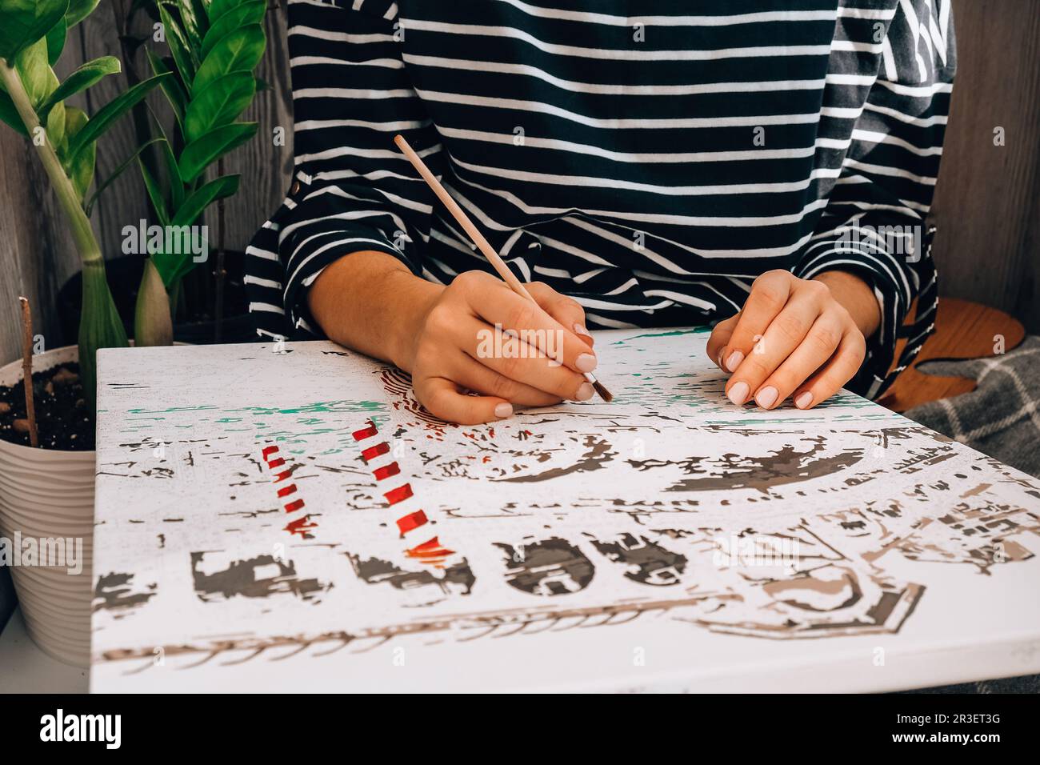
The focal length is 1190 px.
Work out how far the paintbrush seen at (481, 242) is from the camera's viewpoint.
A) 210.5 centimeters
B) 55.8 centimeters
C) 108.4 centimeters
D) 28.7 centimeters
B)

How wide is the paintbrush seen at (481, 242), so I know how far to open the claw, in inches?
0.2 inches

